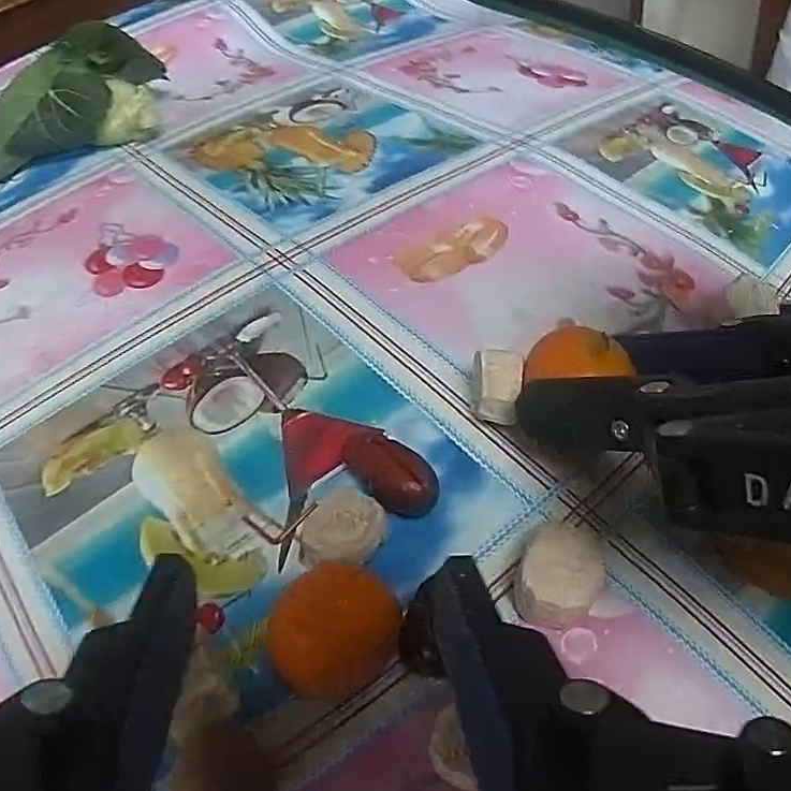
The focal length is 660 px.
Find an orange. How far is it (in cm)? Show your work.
Pixel: (332, 634)
Edge pixels: (283, 679), (381, 581)
Span in pixels = √((381 - 283)² + (679 - 581)²) = 139 px
Actual span ≈ 3.0 cm
Depth = focal length · actual span / span in pixels = 660 · 3.0 / 139 = 14.2 cm
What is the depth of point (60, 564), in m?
0.180
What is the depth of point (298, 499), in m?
0.187
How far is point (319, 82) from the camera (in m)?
0.381
